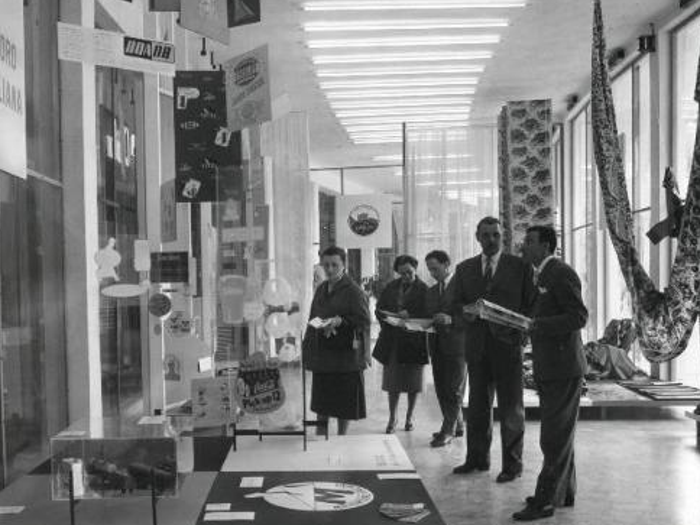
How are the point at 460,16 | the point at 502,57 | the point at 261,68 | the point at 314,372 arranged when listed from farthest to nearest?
the point at 502,57 → the point at 460,16 → the point at 314,372 → the point at 261,68

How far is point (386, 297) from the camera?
276 inches

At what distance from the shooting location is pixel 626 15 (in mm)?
8741

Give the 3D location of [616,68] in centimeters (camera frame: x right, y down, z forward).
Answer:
(340, -247, 1070)

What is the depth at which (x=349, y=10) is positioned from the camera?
7.88 meters

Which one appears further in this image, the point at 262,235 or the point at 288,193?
the point at 288,193

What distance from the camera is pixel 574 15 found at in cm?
849

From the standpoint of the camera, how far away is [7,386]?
4761 millimetres

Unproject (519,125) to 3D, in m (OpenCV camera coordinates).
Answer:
(2.14, -1.73, 10.60)

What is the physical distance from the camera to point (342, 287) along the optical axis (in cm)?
595

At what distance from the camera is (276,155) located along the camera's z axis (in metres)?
9.38

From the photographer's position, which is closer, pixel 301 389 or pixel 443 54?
pixel 301 389

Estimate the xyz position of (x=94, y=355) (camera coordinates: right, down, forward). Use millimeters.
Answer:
(-1734, 629, 5773)

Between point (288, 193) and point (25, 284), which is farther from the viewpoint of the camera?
point (288, 193)

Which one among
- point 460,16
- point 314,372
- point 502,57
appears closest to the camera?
point 314,372

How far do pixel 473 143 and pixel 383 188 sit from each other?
10.6m

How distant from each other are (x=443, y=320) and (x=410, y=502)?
222 cm

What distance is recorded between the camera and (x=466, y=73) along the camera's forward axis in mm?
10377

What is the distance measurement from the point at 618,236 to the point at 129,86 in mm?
4488

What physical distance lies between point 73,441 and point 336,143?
463 inches

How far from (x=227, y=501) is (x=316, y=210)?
469 inches

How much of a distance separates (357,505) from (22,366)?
2255mm

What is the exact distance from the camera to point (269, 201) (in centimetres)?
990
